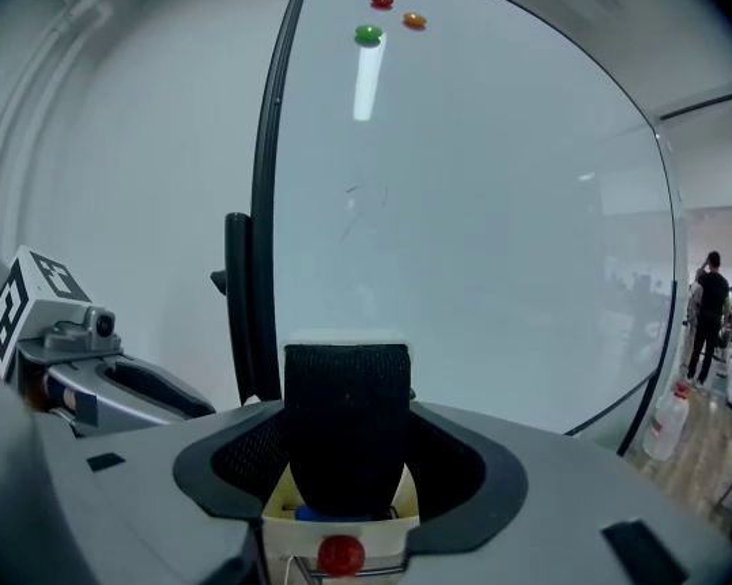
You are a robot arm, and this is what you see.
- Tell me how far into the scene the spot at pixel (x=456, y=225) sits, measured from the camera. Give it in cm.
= 17.4
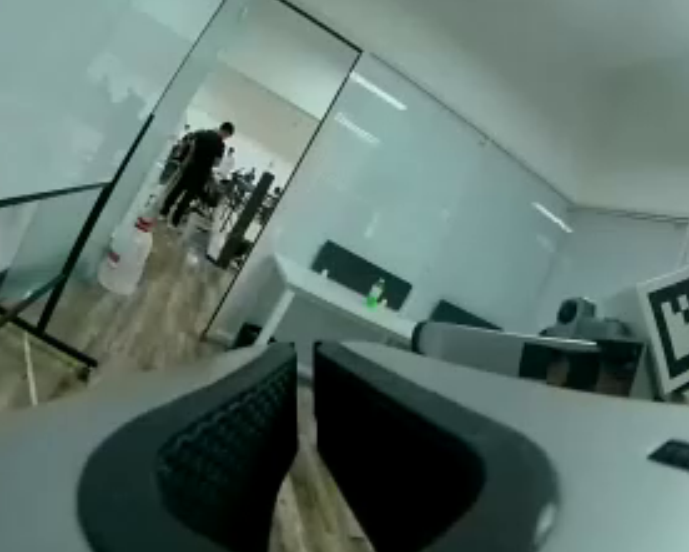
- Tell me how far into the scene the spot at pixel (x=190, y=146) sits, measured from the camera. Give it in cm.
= 315.8
